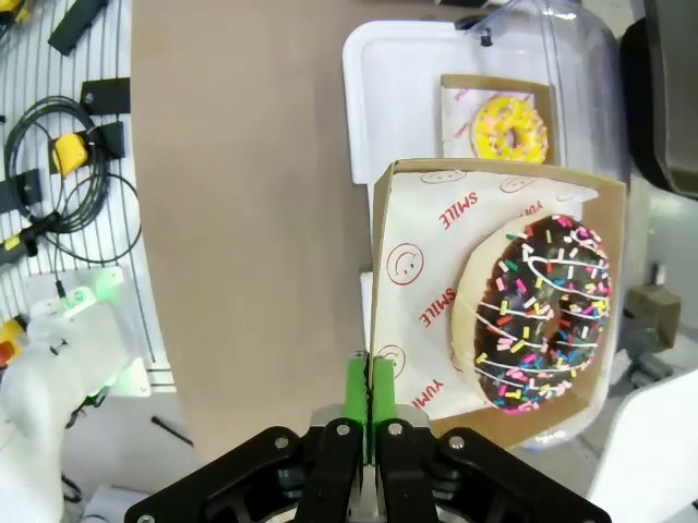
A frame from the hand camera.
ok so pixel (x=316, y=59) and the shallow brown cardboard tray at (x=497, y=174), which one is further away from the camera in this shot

Pixel (x=316, y=59).

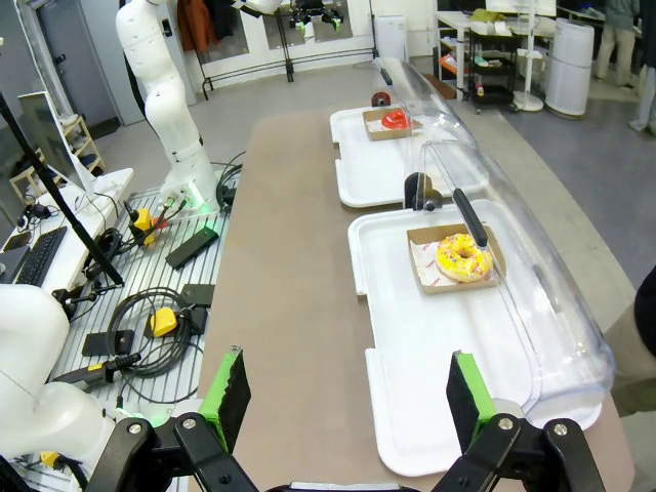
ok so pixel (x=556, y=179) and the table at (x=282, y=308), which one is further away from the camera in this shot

Pixel (x=556, y=179).

